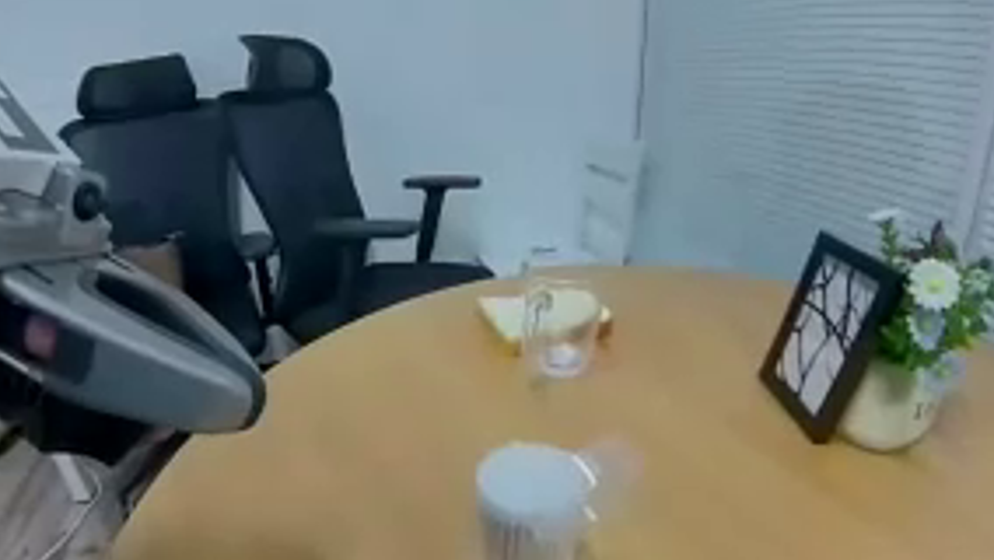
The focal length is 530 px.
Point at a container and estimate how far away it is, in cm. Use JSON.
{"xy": [533, 512], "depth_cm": 24.4}
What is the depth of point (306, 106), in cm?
141.2
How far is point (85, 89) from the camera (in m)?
1.17
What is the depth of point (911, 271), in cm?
32.3
